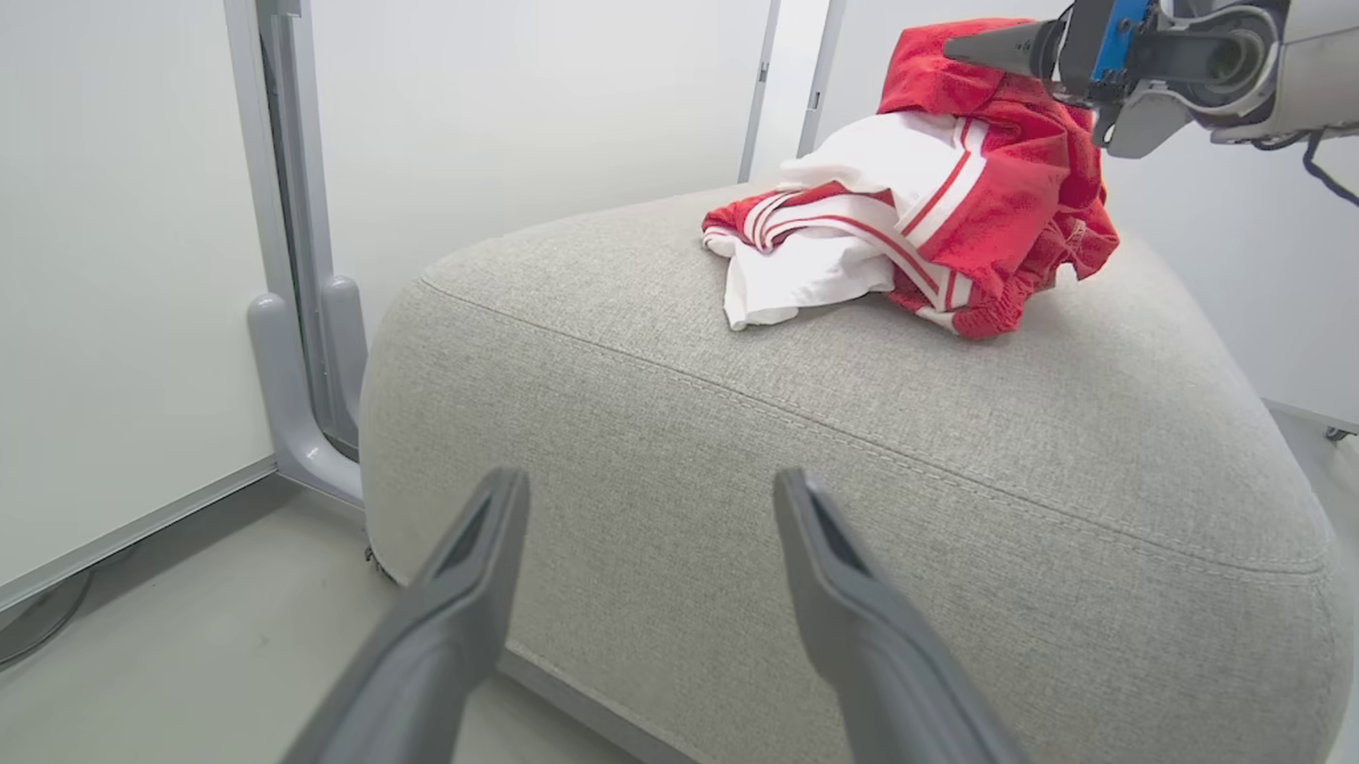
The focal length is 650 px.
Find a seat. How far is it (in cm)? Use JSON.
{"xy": [886, 488], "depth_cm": 28.1}
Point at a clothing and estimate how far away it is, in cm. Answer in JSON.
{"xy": [953, 182], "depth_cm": 31.0}
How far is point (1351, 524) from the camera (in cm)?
95.8
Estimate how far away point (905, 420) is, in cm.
29.2
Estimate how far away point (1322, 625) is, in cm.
24.0
